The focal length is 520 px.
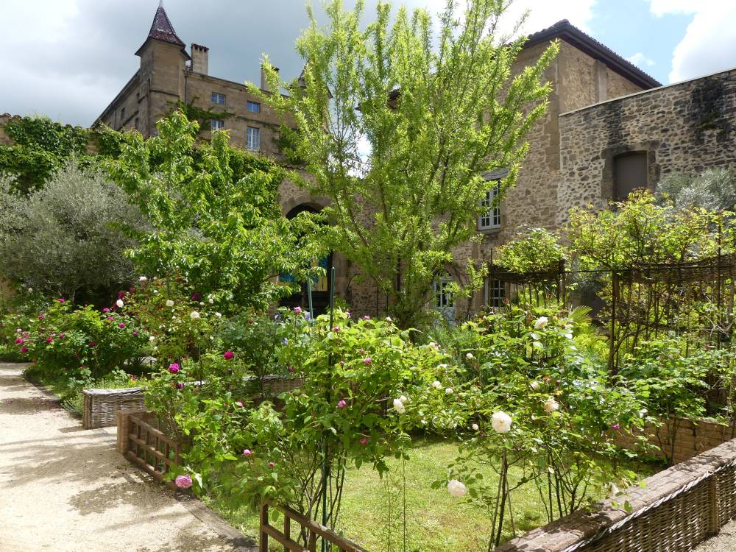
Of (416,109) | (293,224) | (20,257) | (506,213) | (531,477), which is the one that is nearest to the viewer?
(531,477)

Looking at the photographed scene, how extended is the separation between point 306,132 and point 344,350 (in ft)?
15.9

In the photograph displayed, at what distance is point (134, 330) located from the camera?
24.9 ft

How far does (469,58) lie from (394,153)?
151 centimetres

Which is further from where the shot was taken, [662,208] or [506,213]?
[506,213]

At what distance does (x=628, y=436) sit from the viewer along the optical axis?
16.6 feet

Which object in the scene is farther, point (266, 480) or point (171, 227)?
point (171, 227)

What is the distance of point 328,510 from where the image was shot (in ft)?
12.0

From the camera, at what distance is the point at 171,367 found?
14.9 feet

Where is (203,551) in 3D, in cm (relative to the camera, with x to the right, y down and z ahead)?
(-101, 169, 315)

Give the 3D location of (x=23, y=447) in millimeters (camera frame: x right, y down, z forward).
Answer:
(-3560, 1778, 5332)

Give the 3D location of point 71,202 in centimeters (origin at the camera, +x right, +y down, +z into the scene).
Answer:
(-642, -160, 1117)

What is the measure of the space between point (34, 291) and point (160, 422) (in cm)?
822

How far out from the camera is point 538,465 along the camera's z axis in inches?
94.1

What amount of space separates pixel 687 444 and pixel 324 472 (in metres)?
3.71

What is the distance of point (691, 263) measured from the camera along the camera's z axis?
5.31m

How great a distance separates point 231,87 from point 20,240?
45.3ft

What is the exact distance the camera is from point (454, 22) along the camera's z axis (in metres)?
6.70

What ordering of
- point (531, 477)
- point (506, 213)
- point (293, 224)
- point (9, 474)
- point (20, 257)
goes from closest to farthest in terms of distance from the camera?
point (531, 477) → point (9, 474) → point (293, 224) → point (20, 257) → point (506, 213)

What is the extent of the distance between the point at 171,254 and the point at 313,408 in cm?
496

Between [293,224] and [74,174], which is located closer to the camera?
[293,224]

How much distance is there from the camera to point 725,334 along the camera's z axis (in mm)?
5238

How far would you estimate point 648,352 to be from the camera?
4.47 m
